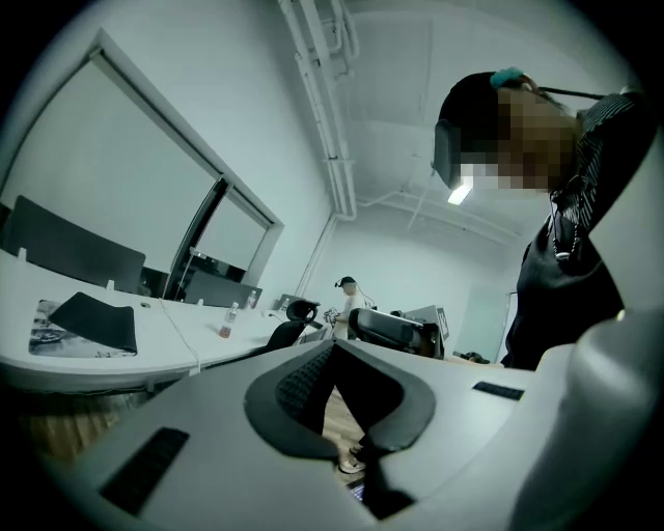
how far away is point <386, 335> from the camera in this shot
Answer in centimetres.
roughly 16.4 centimetres

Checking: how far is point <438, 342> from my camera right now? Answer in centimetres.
roughly 18.1 centimetres

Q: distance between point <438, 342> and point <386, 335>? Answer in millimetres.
roughly 92 millimetres

